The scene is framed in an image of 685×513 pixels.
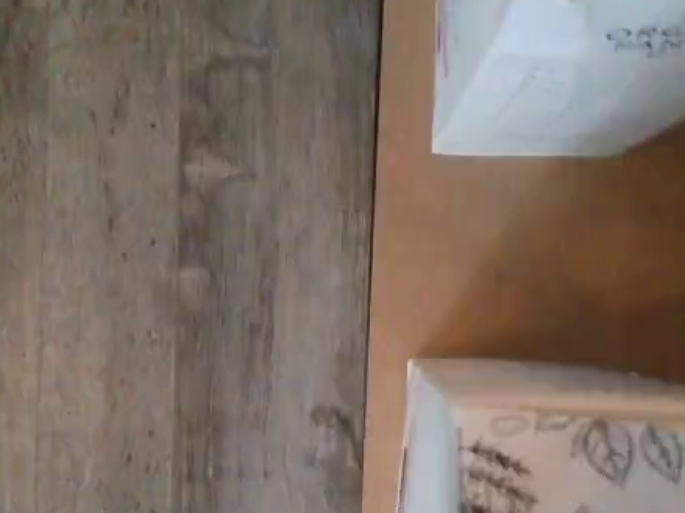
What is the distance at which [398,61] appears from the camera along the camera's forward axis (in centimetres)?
33.3

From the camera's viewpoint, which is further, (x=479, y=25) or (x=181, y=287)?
(x=181, y=287)

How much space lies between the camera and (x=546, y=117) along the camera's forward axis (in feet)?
0.82

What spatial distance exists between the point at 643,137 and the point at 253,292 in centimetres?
17.7

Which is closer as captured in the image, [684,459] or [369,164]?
[684,459]

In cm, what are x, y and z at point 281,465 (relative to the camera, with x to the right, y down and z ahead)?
(-2.5, 8.8, 39.5)

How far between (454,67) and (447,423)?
0.13 meters

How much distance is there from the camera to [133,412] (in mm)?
395

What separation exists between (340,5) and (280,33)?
2.9cm

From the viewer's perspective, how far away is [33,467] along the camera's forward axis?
0.39m

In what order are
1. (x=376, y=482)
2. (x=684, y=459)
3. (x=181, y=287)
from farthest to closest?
(x=181, y=287)
(x=376, y=482)
(x=684, y=459)

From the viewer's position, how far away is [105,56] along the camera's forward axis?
1.315 ft

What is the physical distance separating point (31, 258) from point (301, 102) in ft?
0.42

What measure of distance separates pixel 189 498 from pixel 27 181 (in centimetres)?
14.7

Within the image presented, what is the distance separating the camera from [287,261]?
0.40 metres

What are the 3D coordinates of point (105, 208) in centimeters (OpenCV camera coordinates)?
(-9.9, -2.0, 39.8)

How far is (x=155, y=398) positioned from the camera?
1.296 feet

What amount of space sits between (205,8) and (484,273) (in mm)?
172

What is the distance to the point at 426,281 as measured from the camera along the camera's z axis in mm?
328

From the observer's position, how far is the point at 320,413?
1.298ft

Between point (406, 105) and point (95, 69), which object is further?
point (95, 69)

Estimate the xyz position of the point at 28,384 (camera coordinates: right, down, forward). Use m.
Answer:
(-0.129, 0.053, 0.395)

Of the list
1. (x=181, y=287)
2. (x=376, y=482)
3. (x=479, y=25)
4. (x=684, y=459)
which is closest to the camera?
(x=684, y=459)
